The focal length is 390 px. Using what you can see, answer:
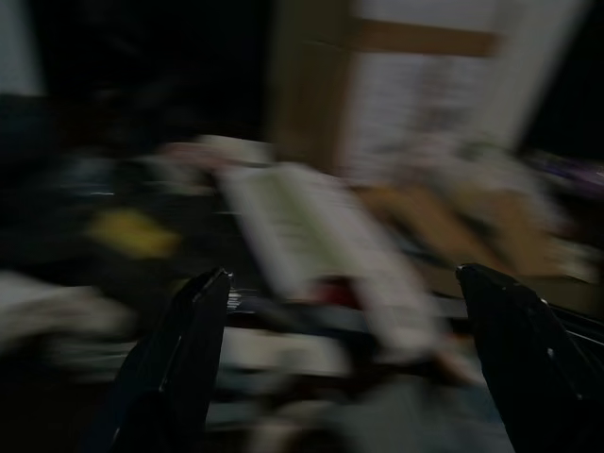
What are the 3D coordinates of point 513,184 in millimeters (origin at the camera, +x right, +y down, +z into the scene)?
(200, -34, 380)

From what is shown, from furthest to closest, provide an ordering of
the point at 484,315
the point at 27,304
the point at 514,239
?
the point at 514,239
the point at 27,304
the point at 484,315

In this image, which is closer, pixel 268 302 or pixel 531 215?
pixel 268 302

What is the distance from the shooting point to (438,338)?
0.799 feet

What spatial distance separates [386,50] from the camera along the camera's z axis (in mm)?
366

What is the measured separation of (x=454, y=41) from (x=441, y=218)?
209mm

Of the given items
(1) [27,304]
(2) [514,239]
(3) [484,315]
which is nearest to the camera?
(3) [484,315]

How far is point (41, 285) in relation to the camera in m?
0.21

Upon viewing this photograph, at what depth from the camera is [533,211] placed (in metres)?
0.36

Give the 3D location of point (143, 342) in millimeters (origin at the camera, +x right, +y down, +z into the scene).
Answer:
(-33, 24, 76)

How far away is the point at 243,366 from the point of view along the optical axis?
224 millimetres

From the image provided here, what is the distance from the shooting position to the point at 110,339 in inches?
8.42

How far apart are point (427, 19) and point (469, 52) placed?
0.09 m

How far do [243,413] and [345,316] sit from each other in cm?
7.8

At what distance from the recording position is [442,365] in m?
0.25

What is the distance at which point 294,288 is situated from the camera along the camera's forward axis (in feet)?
0.77

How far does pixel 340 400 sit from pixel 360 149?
0.27 meters

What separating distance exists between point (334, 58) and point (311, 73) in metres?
0.04

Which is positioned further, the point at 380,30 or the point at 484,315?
the point at 380,30

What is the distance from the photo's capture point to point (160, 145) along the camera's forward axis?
0.43 meters

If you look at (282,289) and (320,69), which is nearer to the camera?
(282,289)

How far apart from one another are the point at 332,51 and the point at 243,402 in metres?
0.29

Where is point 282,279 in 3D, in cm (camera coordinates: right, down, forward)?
(-1.7, 3.7, 23.7)
